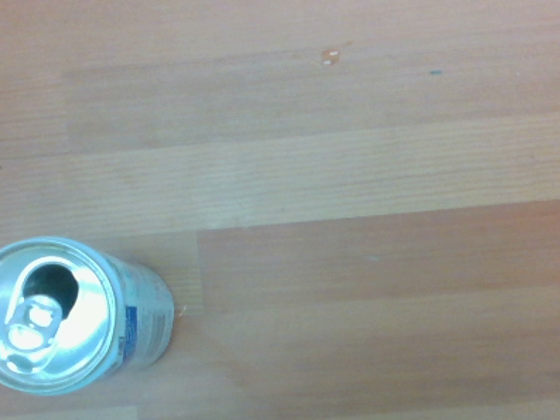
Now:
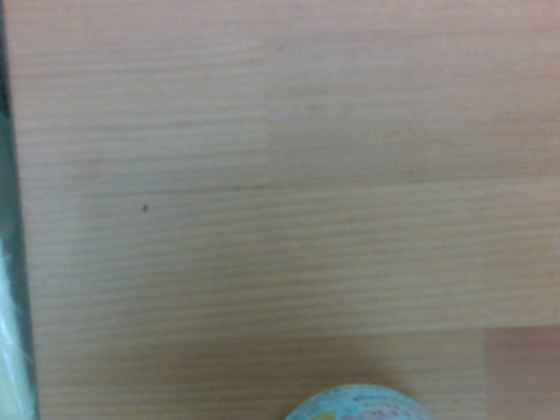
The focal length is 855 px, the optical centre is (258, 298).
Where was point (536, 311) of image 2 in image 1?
[228, 220]
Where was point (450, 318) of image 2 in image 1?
[177, 225]
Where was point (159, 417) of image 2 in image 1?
hidden
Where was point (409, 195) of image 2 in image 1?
[148, 155]
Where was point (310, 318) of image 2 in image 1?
[95, 227]
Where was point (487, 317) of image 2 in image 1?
[199, 224]
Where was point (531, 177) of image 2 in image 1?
[218, 142]
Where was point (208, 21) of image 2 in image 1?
[32, 65]
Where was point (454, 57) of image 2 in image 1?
[169, 77]
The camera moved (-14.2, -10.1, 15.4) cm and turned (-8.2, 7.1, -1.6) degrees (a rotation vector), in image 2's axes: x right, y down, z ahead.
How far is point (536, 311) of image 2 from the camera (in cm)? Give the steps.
In image 1: (228, 220)
Lens distortion: small
Without the rotation = (228, 220) rotated by (8.2, -7.1, 1.6) degrees = (123, 90)
Parallax in x = 123 − 536 = -413 px
Pixels from centre = 123 − 258 = -135 px
Depth = (focal length × move right − pixels from centre × move ahead) / parallax = (855 × (-14.2) − (-135) × 15.4) / (-413) = (-12141 − (-2079)) / (-413) = -10062 / (-413) = 24.4 cm
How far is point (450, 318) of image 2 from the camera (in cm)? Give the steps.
In image 1: (177, 225)
Lens distortion: small
Without the rotation = (177, 225) rotated by (8.2, -7.1, 1.6) degrees = (69, 93)
Parallax in x = 69 − 450 = -381 px
Pixels from centre = 69 − 258 = -189 px
Depth = (focal length × move right − pixels from centre × move ahead) / parallax = (855 × (-14.2) − (-189) × 15.4) / (-381) = (-12141 − (-2910.6)) / (-381) = -9230.4 / (-381) = 24.2 cm
